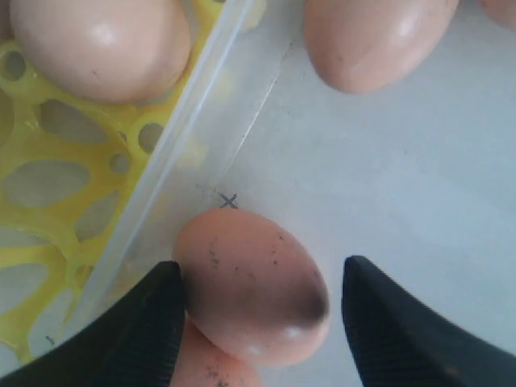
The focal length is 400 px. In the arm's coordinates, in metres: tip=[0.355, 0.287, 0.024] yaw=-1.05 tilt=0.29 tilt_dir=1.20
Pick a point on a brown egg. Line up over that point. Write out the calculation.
Brown egg: at (111, 52)
Going straight down, the gripper lands at: (261, 289)
Error right in the picture ≈ -0.039 m
Error up in the picture ≈ 0.066 m
Picture right, in the arm's axes = (cos(yaw), sin(yaw)) = (cos(-1.05), sin(-1.05)) = (0.498, -0.867)
Picture up, in the arm's axes = (-sin(yaw), cos(yaw)) = (0.867, 0.498)
Move = error right · picture right + error up · picture up = -0.039 · (0.498, -0.867) + 0.066 · (0.867, 0.498) = (0.038, 0.067) m
Target = tip + move = (0.355, 0.287) + (0.038, 0.067) = (0.393, 0.354) m
Length of the move = √(0.038² + 0.067²) = 0.077 m
Lined up already (within 0.02 m)? 0.077 ≥ 0.02, so no
